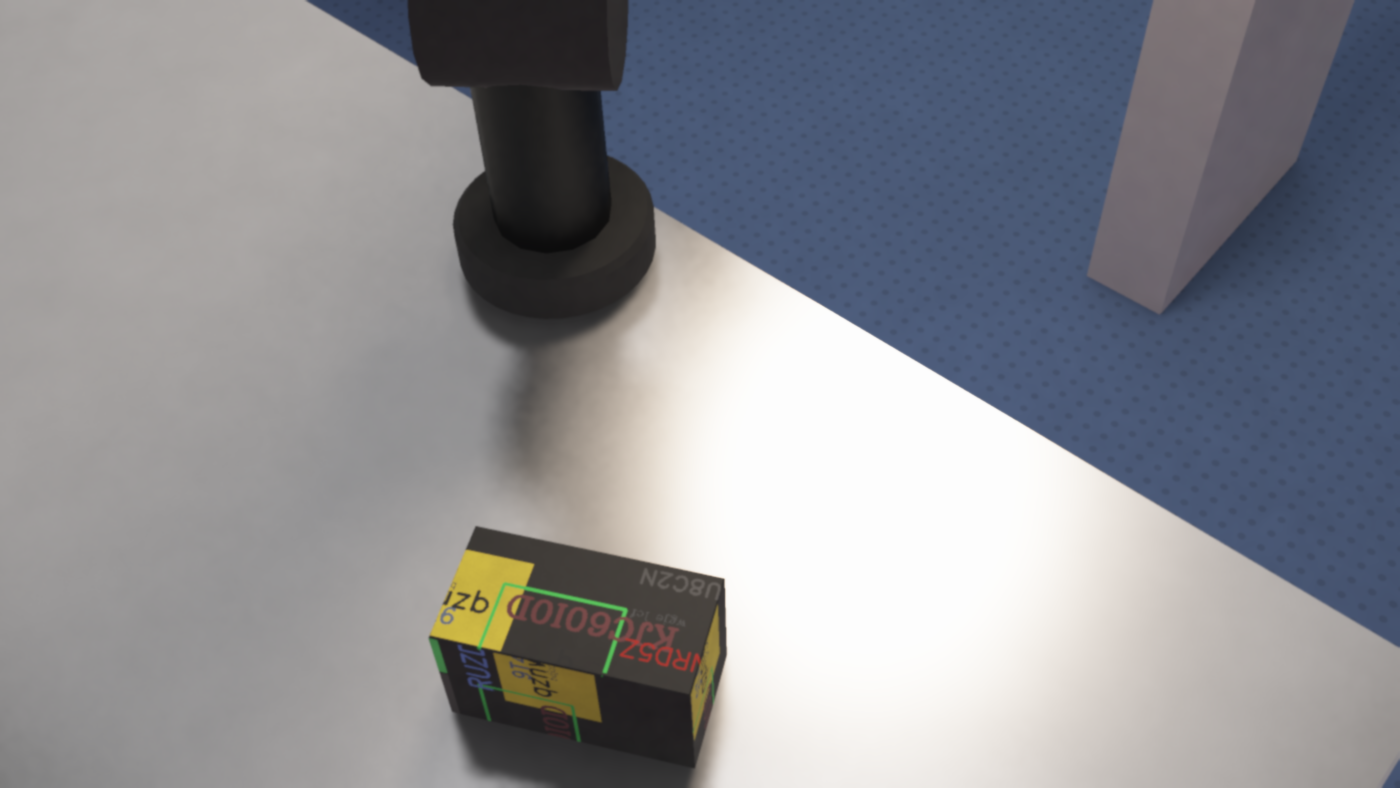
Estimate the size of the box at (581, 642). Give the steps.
True span ~ 14.2 cm
Edge pixels: (440, 610), (720, 675)
Span in the image = sqrt((720 - 440)**2 + (675 - 610)**2) = 287 px
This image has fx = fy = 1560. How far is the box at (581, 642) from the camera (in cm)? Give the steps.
Distance = focal length * true span / span in the image = 1560 * 14.2 / 287 = 77.2 cm
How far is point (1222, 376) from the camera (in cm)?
210.8
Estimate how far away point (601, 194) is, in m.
0.956
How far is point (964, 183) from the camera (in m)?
2.356
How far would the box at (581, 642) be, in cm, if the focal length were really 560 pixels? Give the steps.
Distance = focal length * true span / span in the image = 560 * 14.2 / 287 = 27.7 cm
